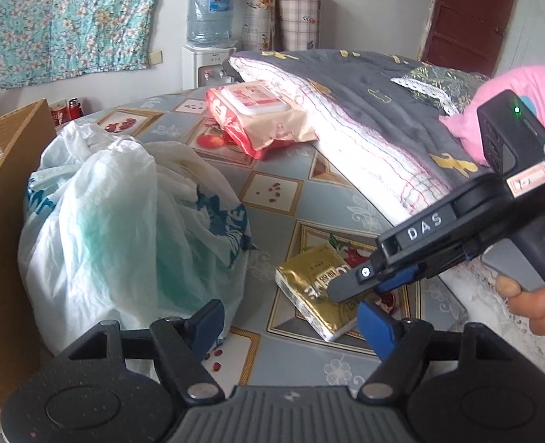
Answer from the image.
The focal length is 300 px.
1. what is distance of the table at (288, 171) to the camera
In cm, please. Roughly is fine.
Somewhere near 39 cm.
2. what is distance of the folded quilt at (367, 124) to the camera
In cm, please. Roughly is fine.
Somewhere near 38 cm.
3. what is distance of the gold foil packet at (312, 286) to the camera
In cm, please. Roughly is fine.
Somewhere near 23 cm.
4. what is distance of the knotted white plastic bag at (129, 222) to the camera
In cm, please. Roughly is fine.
Somewhere near 18 cm.
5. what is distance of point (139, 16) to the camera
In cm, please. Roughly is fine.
Somewhere near 129 cm.
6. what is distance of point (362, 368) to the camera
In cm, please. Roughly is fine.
Somewhere near 21 cm.
